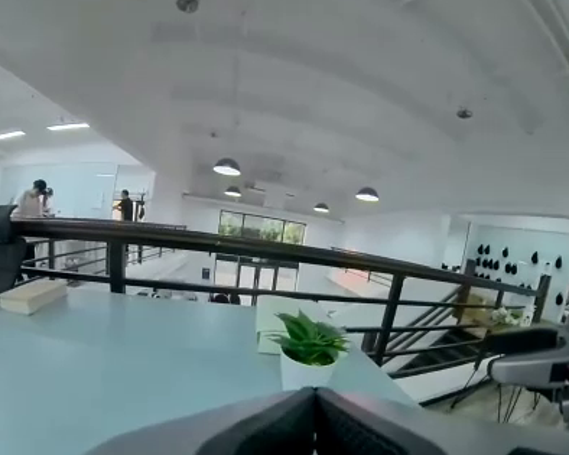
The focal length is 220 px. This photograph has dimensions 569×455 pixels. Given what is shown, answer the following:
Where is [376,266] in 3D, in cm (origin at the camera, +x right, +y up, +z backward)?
(46.8, -18.8, -104.1)

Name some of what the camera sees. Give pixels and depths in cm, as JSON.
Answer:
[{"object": "plant", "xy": [311, 351], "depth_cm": 33.2}]

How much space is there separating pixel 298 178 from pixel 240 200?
2.020 metres

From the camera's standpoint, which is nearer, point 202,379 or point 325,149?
point 202,379

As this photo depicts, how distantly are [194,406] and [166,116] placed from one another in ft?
17.372

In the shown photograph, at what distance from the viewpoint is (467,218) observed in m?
4.376

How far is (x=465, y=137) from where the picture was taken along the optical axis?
3.328 metres

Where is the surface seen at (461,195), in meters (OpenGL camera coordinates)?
(3.277, 0.766, -3.442)

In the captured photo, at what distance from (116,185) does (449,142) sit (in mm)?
7372

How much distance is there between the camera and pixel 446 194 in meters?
3.778

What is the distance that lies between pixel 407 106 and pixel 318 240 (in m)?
4.983

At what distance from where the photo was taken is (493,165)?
2.862 meters

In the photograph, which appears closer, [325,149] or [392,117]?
[392,117]

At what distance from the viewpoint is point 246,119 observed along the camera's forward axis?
469.6cm

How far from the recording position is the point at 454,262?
4420mm

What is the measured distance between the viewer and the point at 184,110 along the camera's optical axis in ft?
14.626

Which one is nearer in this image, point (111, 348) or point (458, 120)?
point (111, 348)

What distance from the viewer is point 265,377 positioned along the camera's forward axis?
0.381 meters
